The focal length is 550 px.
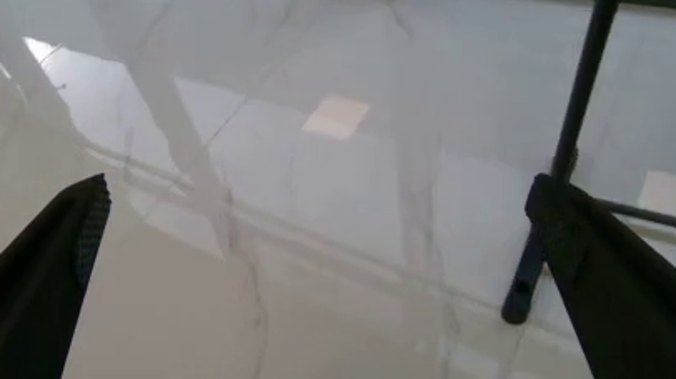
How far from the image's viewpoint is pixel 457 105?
4.164 feet

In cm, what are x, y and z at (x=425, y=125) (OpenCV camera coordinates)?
(18.7, -13.9, 124.0)

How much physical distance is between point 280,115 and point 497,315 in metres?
0.68

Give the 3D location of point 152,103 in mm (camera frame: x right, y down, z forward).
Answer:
(-500, -228, 1409)

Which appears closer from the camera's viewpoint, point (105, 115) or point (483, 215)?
point (483, 215)

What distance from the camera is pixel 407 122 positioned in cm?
125.3

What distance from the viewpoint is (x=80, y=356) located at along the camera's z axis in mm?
958

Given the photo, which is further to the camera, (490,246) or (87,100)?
(87,100)

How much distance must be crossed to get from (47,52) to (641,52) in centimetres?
164.6

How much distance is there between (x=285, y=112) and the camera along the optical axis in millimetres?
1323

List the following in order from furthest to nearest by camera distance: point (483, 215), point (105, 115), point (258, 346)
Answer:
point (105, 115) → point (483, 215) → point (258, 346)

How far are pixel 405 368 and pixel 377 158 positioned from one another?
1.531 feet

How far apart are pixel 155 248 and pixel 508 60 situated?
921 millimetres

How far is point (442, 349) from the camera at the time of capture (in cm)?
91.2

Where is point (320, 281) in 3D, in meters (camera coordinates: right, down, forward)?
(-0.037, 0.175, 1.016)

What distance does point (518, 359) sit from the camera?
0.89m

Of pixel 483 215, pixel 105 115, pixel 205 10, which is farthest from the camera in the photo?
pixel 205 10

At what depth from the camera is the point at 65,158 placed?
131.7 centimetres

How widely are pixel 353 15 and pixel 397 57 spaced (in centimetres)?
22.6

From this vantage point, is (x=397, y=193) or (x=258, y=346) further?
(x=397, y=193)

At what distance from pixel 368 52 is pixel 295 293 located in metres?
0.71

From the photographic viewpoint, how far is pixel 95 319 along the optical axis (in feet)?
3.30

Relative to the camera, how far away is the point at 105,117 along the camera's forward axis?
139.9 cm
